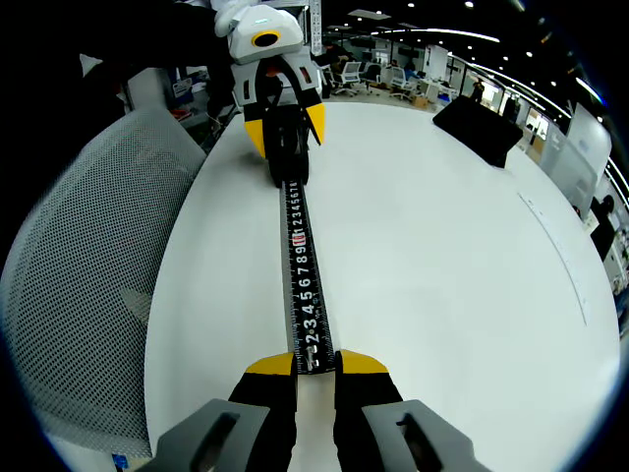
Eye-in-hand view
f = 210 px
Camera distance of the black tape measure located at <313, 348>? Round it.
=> 0.12 metres
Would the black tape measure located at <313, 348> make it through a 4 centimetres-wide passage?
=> Yes
